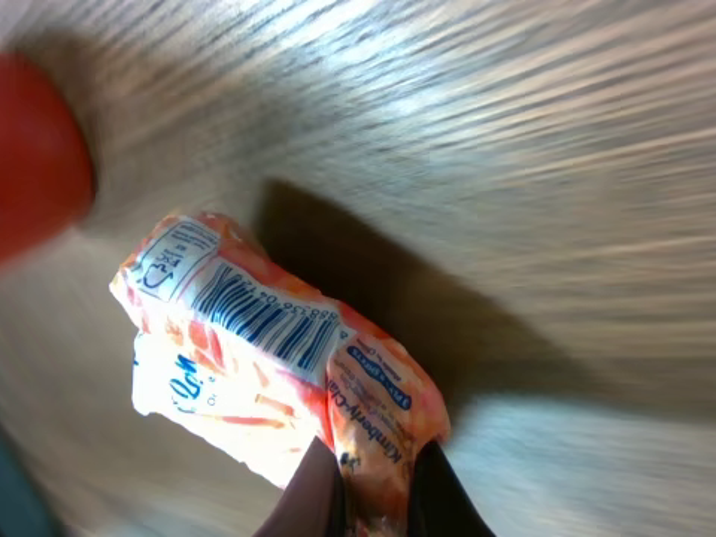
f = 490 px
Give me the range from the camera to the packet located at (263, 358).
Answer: About 87 mm.
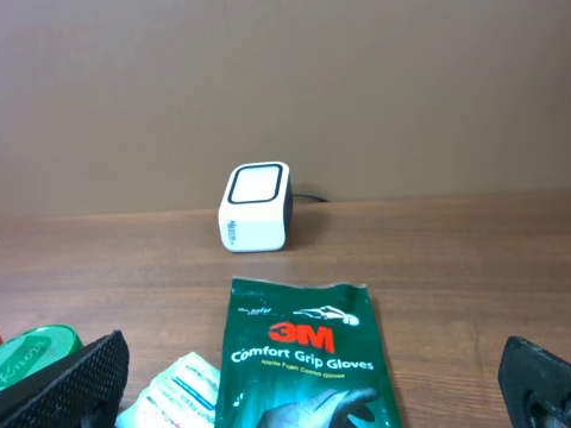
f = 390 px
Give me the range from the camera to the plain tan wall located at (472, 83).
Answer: About 514 mm.
